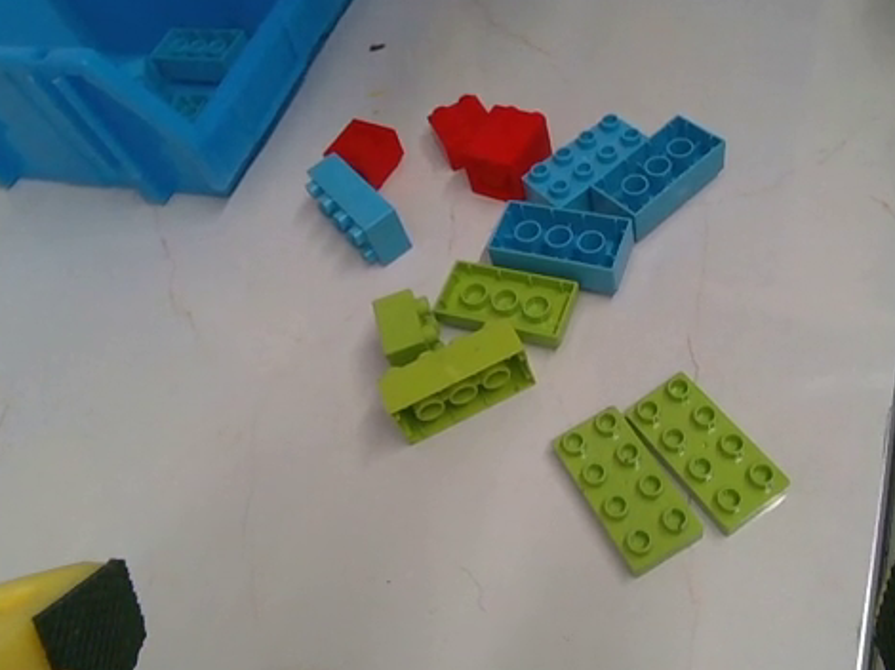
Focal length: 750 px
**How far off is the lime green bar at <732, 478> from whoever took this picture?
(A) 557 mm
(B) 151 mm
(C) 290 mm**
(C) 290 mm

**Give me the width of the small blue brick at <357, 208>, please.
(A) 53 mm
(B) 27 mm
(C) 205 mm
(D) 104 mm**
(B) 27 mm

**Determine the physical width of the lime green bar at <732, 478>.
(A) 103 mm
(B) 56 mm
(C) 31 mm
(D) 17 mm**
(C) 31 mm

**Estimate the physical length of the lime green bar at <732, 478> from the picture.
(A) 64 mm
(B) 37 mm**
(A) 64 mm

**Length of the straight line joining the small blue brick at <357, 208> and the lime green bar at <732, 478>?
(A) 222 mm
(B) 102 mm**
(A) 222 mm

